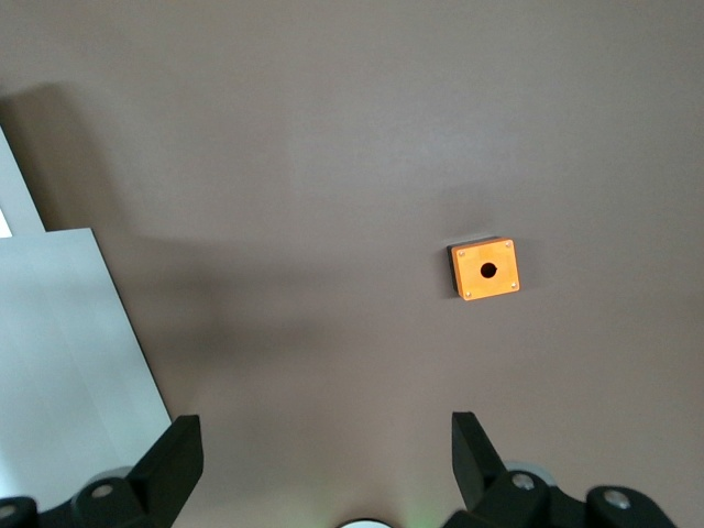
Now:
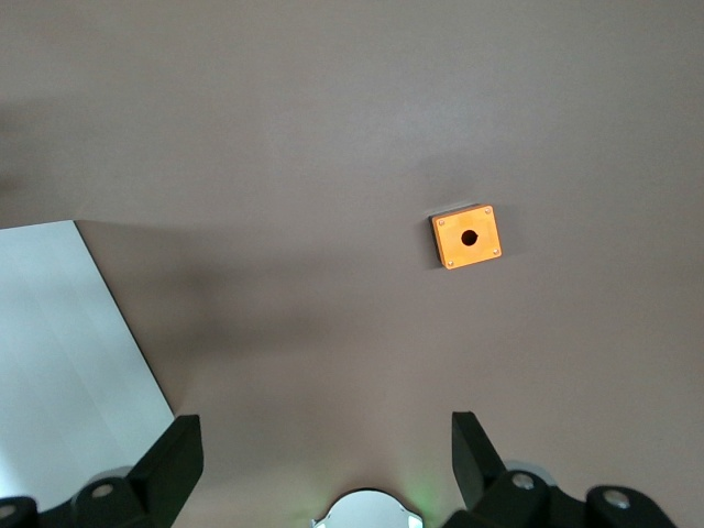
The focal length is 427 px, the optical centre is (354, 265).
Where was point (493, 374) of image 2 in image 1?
[502, 408]
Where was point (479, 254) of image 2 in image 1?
[497, 287]
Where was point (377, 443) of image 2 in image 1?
[381, 472]
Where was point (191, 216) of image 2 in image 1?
[210, 231]
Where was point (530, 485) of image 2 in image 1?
on the gripper
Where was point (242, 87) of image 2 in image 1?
[271, 107]
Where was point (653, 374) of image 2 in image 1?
[664, 417]
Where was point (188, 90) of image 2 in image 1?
[217, 107]
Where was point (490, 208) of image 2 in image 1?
[510, 242]
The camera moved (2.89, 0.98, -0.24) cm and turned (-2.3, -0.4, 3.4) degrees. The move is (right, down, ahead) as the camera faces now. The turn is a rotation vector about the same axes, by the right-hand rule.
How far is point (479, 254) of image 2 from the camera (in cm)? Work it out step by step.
Match in image 1: (497, 287)
Lens distortion: small
Without the rotation = (497, 287) rotated by (2.3, 0.4, -3.4) degrees = (501, 261)
Parallax in x = 501 - 479 = 22 px
Pixels from centre = 501 - 354 = 147 px
Depth = (focal length * move right - pixels from centre * move ahead) / parallax = (427 * 2.89 - 147 * (-0.24)) / 22 = (1234.03 - (-35.28)) / 22 = 1269.31 / 22 = 57.7 cm
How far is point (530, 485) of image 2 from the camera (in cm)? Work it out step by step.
Match in image 1: it moves with the camera, so can't triangulate
Estimated depth ≈ 10.1 cm
